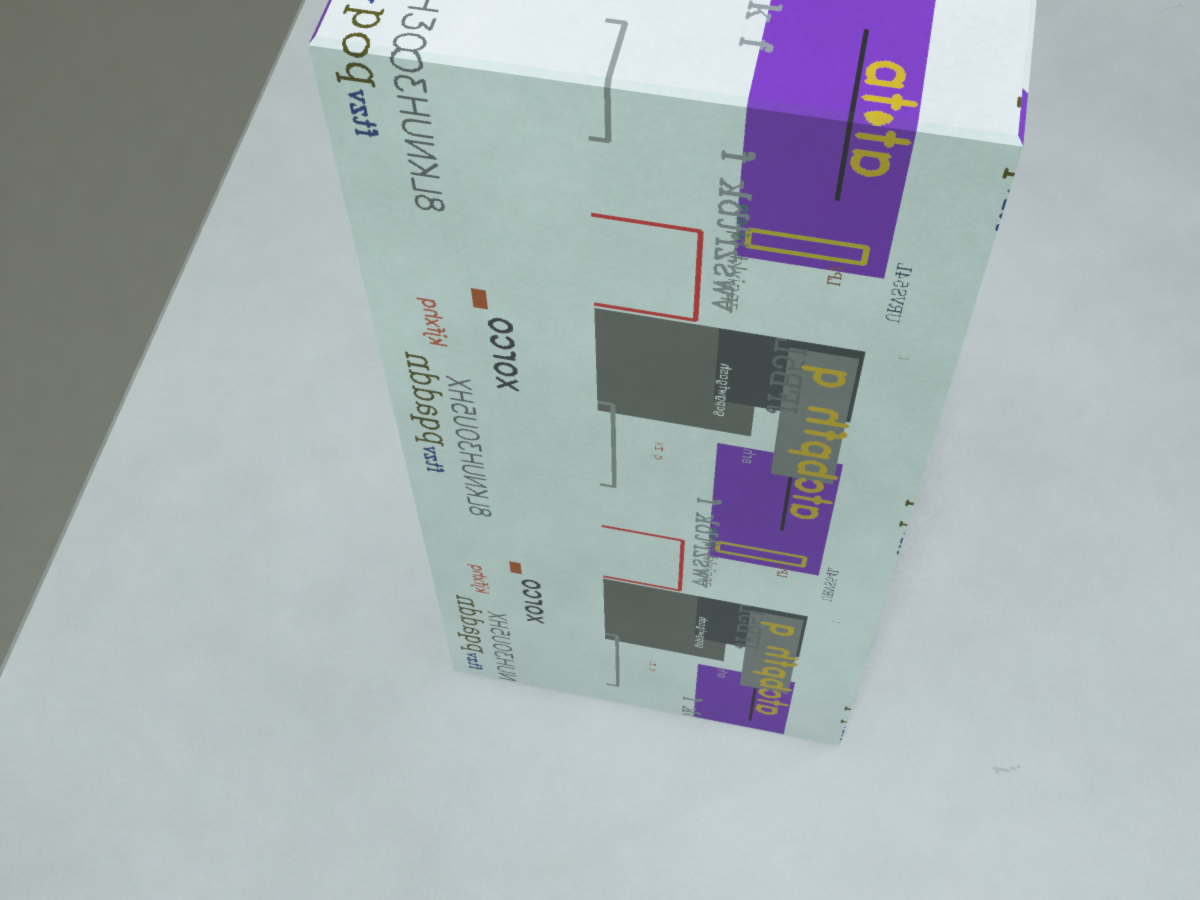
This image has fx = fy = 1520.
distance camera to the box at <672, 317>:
20.7 centimetres
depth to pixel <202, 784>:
31.3 centimetres
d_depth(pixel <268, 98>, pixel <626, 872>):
11.9 centimetres
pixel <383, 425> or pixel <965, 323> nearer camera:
pixel <965, 323>
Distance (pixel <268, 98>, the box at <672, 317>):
25.0 centimetres
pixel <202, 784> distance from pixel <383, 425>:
9.4 centimetres
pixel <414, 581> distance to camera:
33.8 centimetres
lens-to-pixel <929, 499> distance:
34.7 centimetres
